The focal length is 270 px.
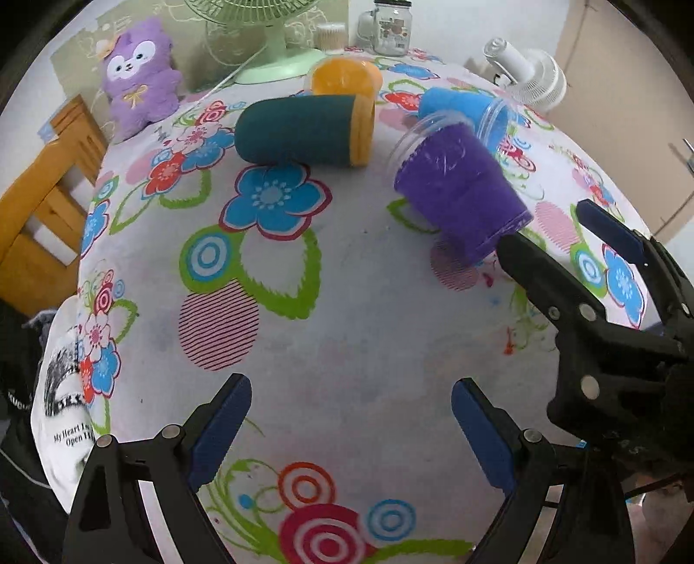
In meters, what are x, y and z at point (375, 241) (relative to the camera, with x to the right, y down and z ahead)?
(0.017, -0.040, 0.172)

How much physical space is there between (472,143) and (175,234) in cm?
22.1

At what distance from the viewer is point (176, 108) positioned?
286 mm

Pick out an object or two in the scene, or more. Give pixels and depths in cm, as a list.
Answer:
- dark teal cup (304,130): 16.2 cm
- purple cup (460,191): 12.9 cm
- orange cup (343,78): 20.4 cm
- blue cup (464,111): 16.8 cm

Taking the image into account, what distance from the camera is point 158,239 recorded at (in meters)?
0.18

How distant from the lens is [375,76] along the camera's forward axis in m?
0.20

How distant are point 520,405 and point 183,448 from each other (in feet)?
0.56

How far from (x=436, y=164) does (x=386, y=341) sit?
0.10 meters

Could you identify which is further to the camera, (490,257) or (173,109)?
(173,109)

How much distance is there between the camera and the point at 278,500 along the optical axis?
111 millimetres

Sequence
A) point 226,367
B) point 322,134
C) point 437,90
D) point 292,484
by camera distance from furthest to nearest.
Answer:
point 437,90
point 322,134
point 226,367
point 292,484

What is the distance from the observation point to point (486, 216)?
125 mm

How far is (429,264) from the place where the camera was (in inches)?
6.53

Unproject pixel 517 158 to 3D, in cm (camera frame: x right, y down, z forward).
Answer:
(18.9, -16.1, 22.3)

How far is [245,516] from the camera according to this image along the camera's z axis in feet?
0.34

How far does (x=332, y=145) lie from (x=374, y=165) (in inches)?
1.95

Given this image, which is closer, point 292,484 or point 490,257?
point 292,484

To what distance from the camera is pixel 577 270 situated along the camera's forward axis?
167mm
